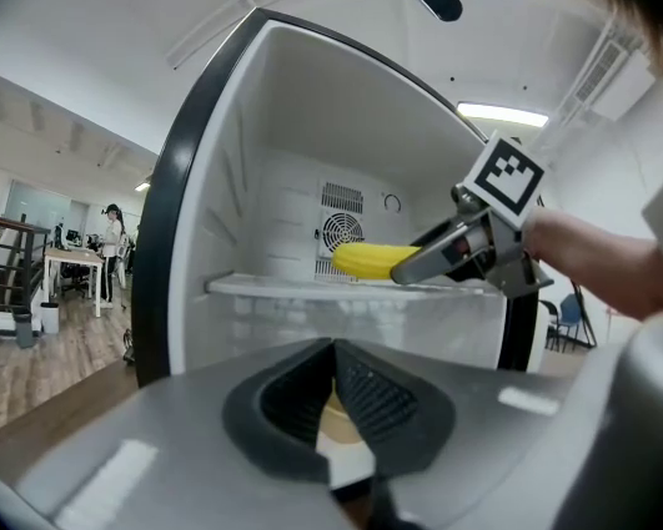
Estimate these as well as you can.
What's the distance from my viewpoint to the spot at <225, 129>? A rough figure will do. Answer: 9 cm
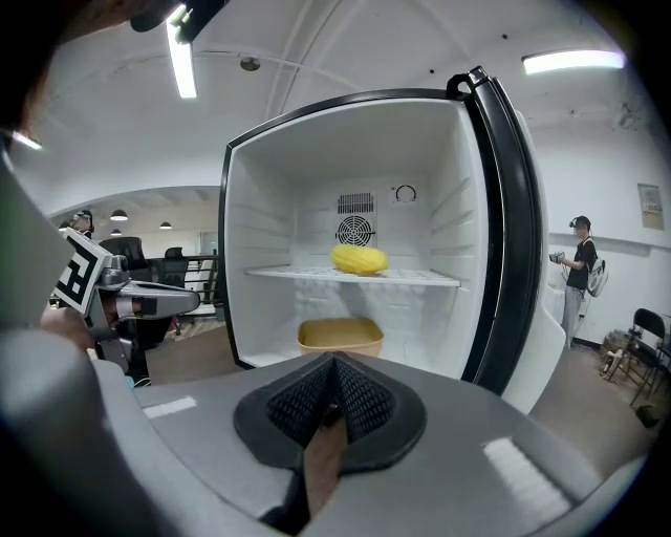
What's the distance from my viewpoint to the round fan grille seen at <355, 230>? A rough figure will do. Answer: 39 cm
